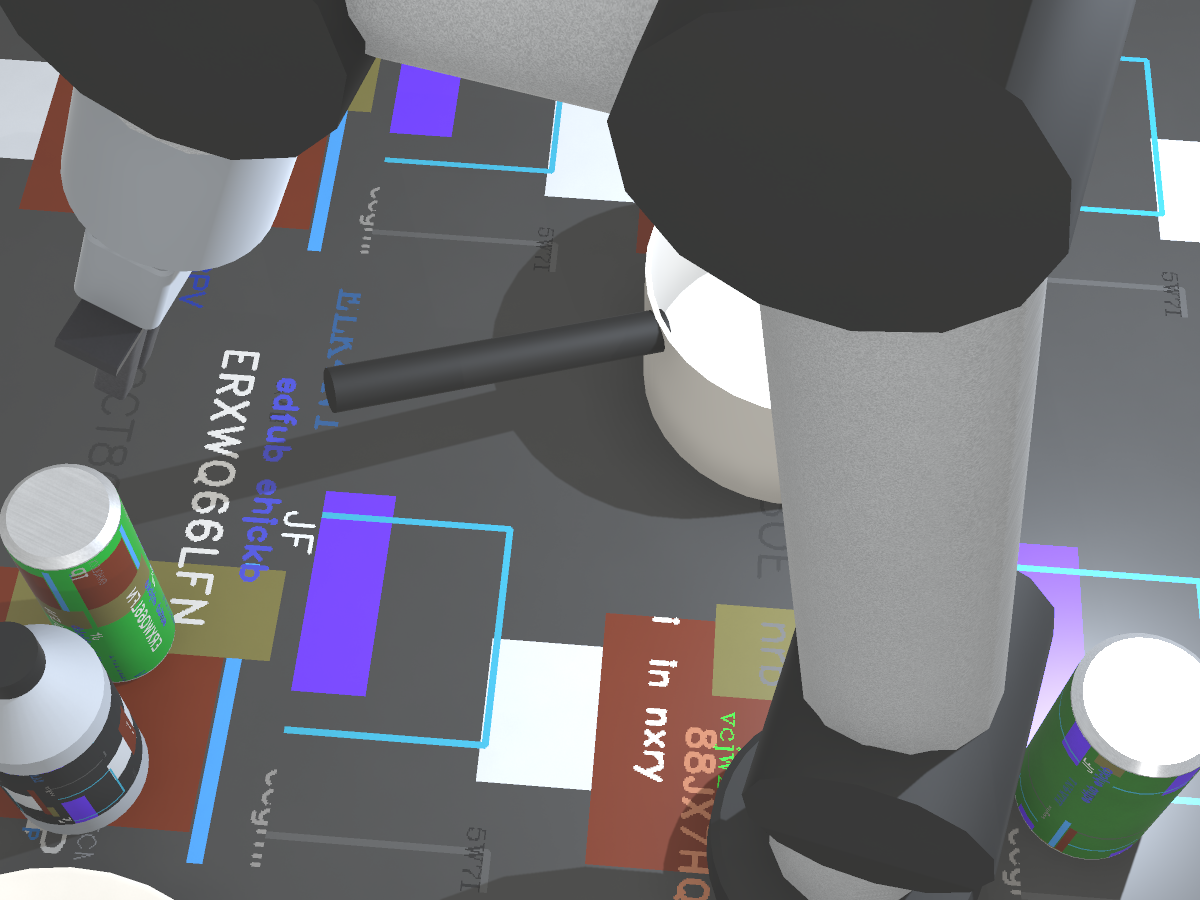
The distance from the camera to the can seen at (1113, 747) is 74.8cm.
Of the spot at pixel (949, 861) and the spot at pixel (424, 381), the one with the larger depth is the spot at pixel (424, 381).
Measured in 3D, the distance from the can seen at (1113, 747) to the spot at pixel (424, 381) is 35.1cm.
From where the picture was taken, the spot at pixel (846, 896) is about 77.9cm away.
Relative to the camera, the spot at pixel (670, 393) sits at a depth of 91.8cm.
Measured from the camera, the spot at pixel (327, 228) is 103.0cm away.
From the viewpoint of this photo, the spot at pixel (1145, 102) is 108.7cm away.
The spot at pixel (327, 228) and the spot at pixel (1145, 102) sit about 50.0cm from each other.
